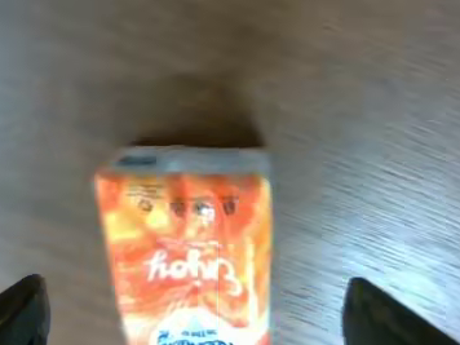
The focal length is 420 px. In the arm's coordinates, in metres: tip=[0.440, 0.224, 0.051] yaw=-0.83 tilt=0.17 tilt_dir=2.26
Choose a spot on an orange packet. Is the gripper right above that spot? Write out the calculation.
Orange packet: pixel (185, 202)
Where the gripper would land: (207, 237)
Offset right in the picture ~ -0.006 m
Offset up in the picture ~ 0.010 m
Picture right, in the arm's axes = (cos(yaw), sin(yaw)) = (cos(-0.83), sin(-0.83)) = (0.675, -0.738)
Picture up, in the arm's axes = (-sin(yaw), cos(yaw)) = (0.738, 0.675)
Move = offset right * picture right + offset up * picture up = -0.006 * (0.675, -0.738) + 0.010 * (0.738, 0.675) = (0.003, 0.011) m
Goal = tip + move = (0.440, 0.224) + (0.003, 0.011) = (0.443, 0.235) m
Length of the move = sqrt(0.003**2 + 0.011**2) = 0.011 m
Lined up (within 0.02 m)? 0.011 < 0.02, so yes
